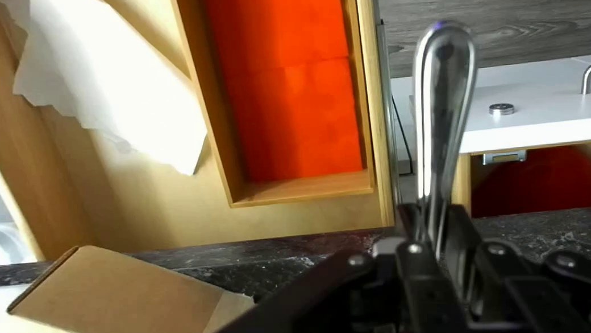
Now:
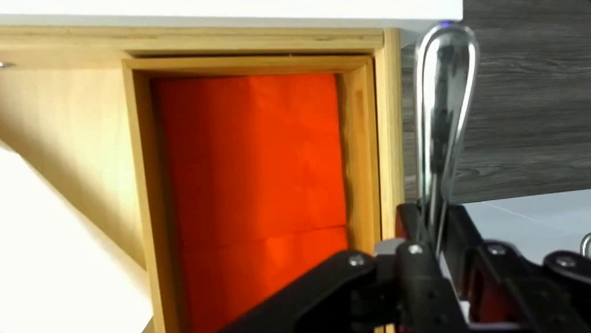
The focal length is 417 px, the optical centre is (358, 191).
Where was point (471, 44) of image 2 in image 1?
moved
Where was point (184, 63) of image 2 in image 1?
out of view
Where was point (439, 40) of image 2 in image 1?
moved
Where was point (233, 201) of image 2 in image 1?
[256, 37]
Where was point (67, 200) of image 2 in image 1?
[145, 39]
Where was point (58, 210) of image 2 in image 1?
[139, 45]
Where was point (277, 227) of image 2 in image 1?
[292, 58]
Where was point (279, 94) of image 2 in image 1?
out of view
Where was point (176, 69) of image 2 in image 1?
out of view
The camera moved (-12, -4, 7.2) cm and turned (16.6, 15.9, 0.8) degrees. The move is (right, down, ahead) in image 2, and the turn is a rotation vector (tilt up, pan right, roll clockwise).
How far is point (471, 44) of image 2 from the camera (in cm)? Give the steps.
In image 1: it moved, so can't triangulate
Depth by eye ~ 13.7 cm
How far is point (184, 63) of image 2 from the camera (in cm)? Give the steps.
In image 1: out of view, so can't triangulate
Depth by eye ~ 26.1 cm
